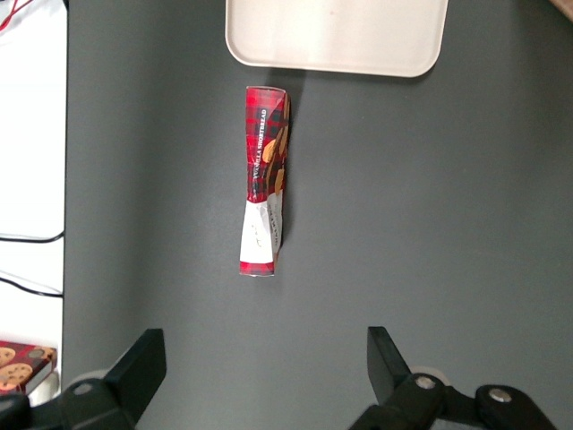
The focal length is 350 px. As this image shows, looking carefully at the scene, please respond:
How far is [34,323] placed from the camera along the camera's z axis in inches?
21.83

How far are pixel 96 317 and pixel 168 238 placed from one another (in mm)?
184

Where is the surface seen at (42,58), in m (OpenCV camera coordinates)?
(-0.321, -0.209, 0.450)

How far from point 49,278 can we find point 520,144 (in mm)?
709

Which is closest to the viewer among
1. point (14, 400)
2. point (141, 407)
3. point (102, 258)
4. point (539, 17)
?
point (14, 400)

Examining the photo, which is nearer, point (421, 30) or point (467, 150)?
point (421, 30)

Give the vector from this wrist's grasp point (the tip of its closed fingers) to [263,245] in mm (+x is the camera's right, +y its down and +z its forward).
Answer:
(-17, -23, 236)

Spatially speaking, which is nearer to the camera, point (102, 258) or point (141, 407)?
point (141, 407)

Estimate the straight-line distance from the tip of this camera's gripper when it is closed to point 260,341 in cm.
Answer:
41.2

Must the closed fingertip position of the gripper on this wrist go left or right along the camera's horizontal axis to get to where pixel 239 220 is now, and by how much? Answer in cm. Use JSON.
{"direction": "left", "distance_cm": 5.9}

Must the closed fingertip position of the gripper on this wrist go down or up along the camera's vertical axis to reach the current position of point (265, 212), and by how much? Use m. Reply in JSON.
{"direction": "up", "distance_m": 0.060}

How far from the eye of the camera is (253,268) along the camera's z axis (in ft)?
1.333

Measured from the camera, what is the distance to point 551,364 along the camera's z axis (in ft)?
1.799

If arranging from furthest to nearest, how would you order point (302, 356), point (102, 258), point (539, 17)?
1. point (302, 356)
2. point (102, 258)
3. point (539, 17)

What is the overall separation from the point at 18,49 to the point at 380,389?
57.5 centimetres

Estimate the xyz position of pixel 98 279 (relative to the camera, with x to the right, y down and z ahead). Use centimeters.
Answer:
(-29.1, 9.1, 52.8)

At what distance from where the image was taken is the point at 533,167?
0.468 metres

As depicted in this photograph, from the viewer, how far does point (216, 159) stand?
1.566 ft

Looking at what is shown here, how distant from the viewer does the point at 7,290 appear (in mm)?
540

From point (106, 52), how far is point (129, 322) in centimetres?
39.3

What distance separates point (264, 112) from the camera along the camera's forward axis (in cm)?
35.8

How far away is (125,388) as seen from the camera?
4.53 inches

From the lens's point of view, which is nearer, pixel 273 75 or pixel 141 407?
pixel 141 407

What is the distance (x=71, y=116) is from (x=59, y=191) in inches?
4.26

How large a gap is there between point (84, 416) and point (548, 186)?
1.874 ft

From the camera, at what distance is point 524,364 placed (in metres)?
0.550

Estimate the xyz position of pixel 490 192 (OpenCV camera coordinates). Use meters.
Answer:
(0.278, -0.038, 0.479)
